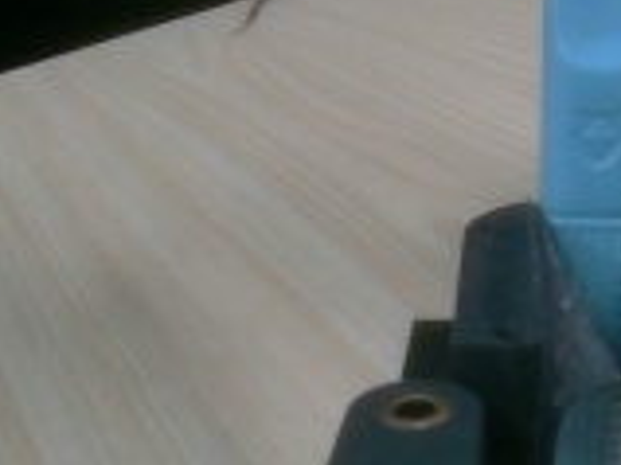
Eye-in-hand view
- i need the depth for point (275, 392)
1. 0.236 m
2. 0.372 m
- 1
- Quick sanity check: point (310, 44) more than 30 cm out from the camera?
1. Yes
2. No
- 1
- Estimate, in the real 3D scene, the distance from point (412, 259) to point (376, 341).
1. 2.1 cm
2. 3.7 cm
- 2
